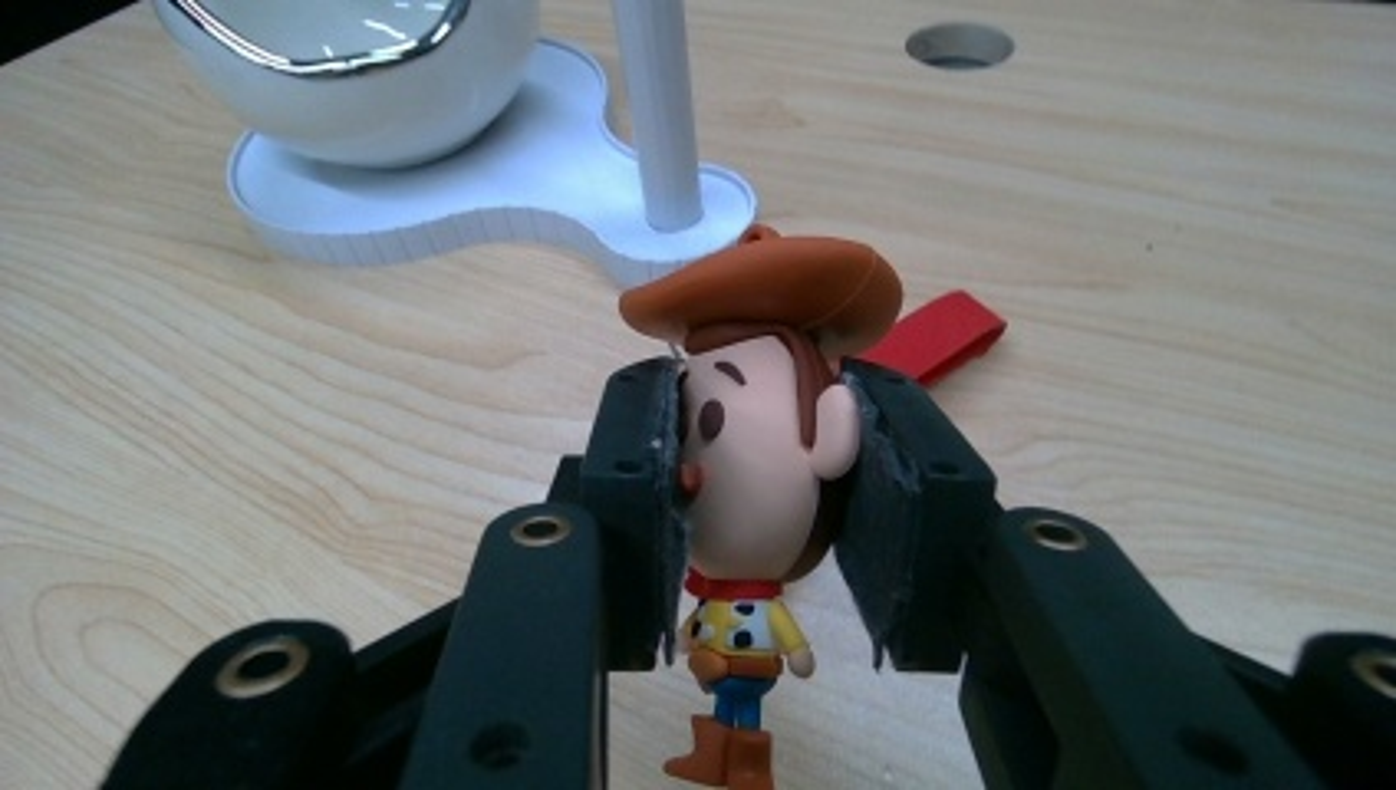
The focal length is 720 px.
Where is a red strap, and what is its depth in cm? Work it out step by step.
Location: (936, 337)
Opposite edges: (914, 309), (951, 368)
Span in the image = √((951 - 914)² + (368 - 309)²) = 70 px
True span ≈ 2.0 cm
Distance = focal length · true span / span in the image = 720 · 2.0 / 70 = 20.6 cm
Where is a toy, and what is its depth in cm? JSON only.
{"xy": [758, 478], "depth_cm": 8.6}
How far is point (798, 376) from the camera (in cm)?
9.3
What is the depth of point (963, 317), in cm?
20.3
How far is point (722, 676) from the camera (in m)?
0.08
